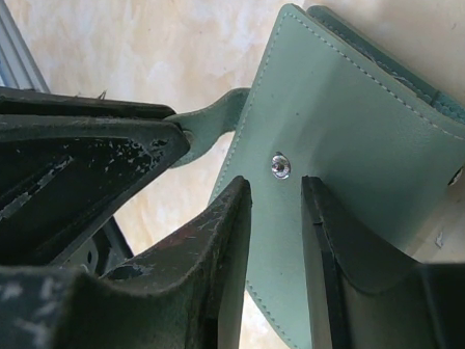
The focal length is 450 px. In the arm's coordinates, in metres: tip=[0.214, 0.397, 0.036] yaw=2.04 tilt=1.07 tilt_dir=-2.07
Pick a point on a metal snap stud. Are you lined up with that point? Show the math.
Metal snap stud: at (278, 161)
Going straight down, the gripper lands at: (295, 181)
Error right in the image ≈ -0.007 m
Error up in the image ≈ 0.006 m
Image right, in the arm's axes = (cos(yaw), sin(yaw)) = (cos(2.04), sin(2.04)) = (-0.452, 0.892)
Image up, in the arm's axes = (-sin(yaw), cos(yaw)) = (-0.892, -0.452)
Move = error right × image right + error up × image up = -0.007 × (-0.452, 0.892) + 0.006 × (-0.892, -0.452) = (-0.002, -0.009) m
Target = tip + move = (0.214, 0.397) + (-0.002, -0.009) = (0.212, 0.388) m
Distance to move = √((-0.002)² + (-0.009)²) = 0.009 m
Lined up (within 0.02 m)? 0.009 < 0.02, so yes
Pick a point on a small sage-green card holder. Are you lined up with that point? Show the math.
Small sage-green card holder: at (367, 130)
Going straight down, the gripper lands at: (295, 181)
Error right in the image ≈ 0.031 m
Error up in the image ≈ 0.020 m
Image right, in the arm's axes = (cos(yaw), sin(yaw)) = (cos(2.04), sin(2.04)) = (-0.452, 0.892)
Image up, in the arm's axes = (-sin(yaw), cos(yaw)) = (-0.892, -0.452)
Move = error right × image right + error up × image up = 0.031 × (-0.452, 0.892) + 0.020 × (-0.892, -0.452) = (-0.032, 0.019) m
Target = tip + move = (0.214, 0.397) + (-0.032, 0.019) = (0.182, 0.416) m
Distance to move = √((-0.032)² + 0.019²) = 0.037 m
Lined up (within 0.02 m)? 0.037 ≥ 0.02, so no
